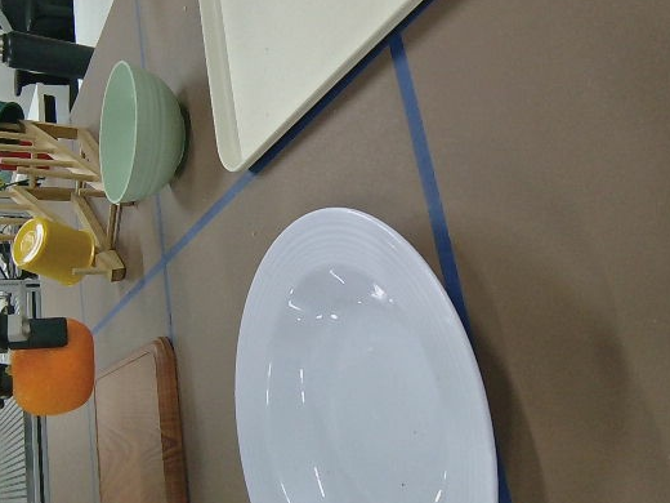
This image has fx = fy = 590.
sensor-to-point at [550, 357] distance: 23.9 cm.
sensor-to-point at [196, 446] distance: 55.2 cm.
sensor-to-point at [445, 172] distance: 28.9 cm.
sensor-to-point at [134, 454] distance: 66.6 cm.
